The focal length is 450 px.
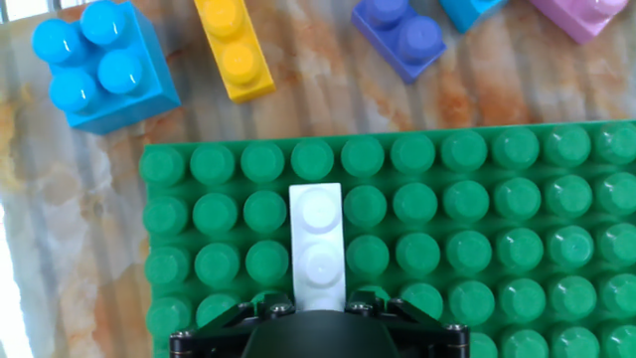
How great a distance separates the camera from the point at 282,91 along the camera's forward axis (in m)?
0.32

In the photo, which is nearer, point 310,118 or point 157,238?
point 157,238

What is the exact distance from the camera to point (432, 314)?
0.28m

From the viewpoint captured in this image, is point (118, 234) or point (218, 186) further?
point (118, 234)

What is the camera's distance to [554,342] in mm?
283

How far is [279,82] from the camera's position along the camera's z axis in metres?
0.32

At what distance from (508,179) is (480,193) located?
0.077 feet

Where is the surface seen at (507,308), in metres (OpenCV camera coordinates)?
(0.115, 0.077, 0.281)

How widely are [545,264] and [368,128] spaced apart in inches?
5.78

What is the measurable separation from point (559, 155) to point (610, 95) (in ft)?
0.27

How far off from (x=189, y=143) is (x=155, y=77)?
46 mm

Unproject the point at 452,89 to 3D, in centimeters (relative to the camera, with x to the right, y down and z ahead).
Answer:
(9.3, -6.8, 31.9)

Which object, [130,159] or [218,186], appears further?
[130,159]

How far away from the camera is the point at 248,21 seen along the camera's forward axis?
0.30 m

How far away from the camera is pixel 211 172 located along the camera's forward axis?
28.2 centimetres

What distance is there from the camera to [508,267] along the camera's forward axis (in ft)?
0.94

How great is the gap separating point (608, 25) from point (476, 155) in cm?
15.0

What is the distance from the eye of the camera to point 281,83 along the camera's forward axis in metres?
0.32

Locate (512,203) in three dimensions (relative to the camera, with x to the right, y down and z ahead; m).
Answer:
(0.118, 0.011, 0.279)

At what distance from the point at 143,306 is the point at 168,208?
0.09 meters

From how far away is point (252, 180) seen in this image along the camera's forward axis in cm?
28.5
